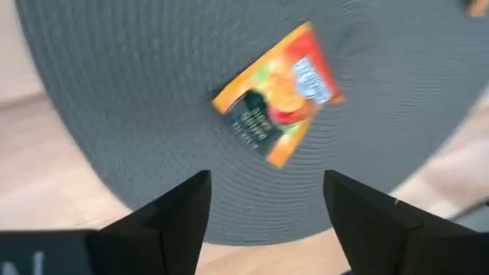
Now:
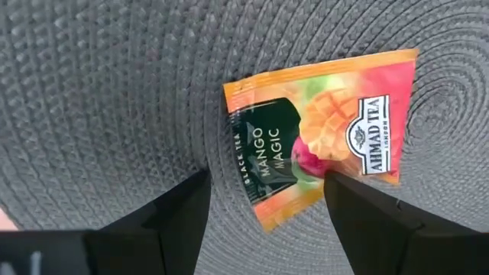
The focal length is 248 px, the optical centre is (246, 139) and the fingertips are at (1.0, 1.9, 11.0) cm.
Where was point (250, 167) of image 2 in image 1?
[252, 137]
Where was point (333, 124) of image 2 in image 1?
[285, 88]
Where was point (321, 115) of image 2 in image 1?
[275, 87]
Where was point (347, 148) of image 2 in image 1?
[301, 97]
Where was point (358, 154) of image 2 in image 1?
[309, 97]
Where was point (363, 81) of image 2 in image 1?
[287, 55]
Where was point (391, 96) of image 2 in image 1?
[309, 54]
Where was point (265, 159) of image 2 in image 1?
[259, 128]
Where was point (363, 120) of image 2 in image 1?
[300, 76]
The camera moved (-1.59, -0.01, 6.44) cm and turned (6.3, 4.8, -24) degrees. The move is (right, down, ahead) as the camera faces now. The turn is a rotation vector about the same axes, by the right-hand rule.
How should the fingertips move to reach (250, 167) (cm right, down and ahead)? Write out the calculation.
In image 1: (252, 137)
Lens distortion: small
Without the rotation = (252, 137) rotated by (-6.3, -4.8, 24) degrees = (226, 162)
Shift in x = 226 − 250 = -24 px
Pixels from centre = 226 − 246 = -20 px
Depth = (focal length × move right − pixels from centre × move ahead) / shift = (248 × (-1.59) − (-20) × 6.44) / (-24) = (-394.32 − (-128.8)) / (-24) = -265.52 / (-24) = 11.1 cm
Right of the camera = (x − centre x) × depth / focal length = (250 − 246) × 11.1 / 248 = 0.2 cm
Down from the camera = (y − centre y) × depth / focal length = (167 − 139) × 11.1 / 248 = 1.3 cm
Offset = (right, down, depth) − fingertips = (0.2, 1.3, 11.1) − (1.0, 1.9, 11.0) = (-0.8, -0.6, 0.1) cm
Between the fingers? yes
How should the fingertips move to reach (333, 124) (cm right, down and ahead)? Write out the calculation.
In image 1: (285, 88)
Lens distortion: small
Without the rotation = (285, 88) rotated by (-6.3, -4.8, 24) degrees = (275, 131)
Shift in x = 275 − 333 = -58 px
Pixels from centre = 275 − 246 = 29 px
Depth = (focal length × move right − pixels from centre × move ahead) / shift = (248 × (-1.59) − 29 × 6.44) / (-58) = (-394.32 − 186.76) / (-58) = -581.08 / (-58) = 10.0 cm
Right of the camera = (x − centre x) × depth / focal length = (333 − 246) × 10.0 / 248 = 3.5 cm
Down from the camera = (y − centre y) × depth / focal length = (124 − 139) × 10.0 / 248 = -0.6 cm
Offset = (right, down, depth) − fingertips = (3.5, -0.6, 10.0) − (1.0, 1.9, 11.0) = (2.5, -2.5, -1.0) cm
Between the fingers? no
